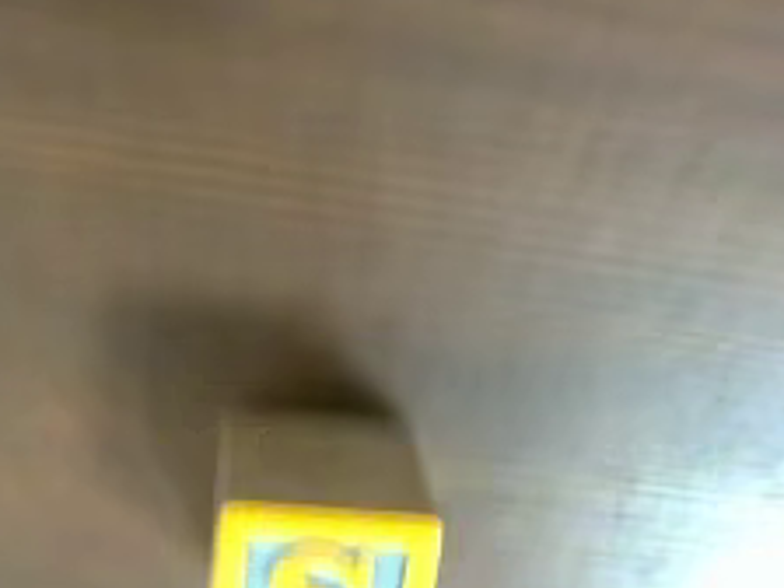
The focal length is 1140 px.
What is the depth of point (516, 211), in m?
0.17
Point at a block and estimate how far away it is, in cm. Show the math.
Position in the image: (327, 530)
Edge pixels: (216, 553), (436, 569)
Size in pixels = sqrt((436 - 216)^2 + (569 - 553)^2) = 221 px
Real size: about 2.9 cm
Distance from the camera = focal length * real size / size in pixels = 1140 * 2.9 / 221 = 15.0 cm
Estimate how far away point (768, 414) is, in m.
0.17
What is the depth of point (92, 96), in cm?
16.1
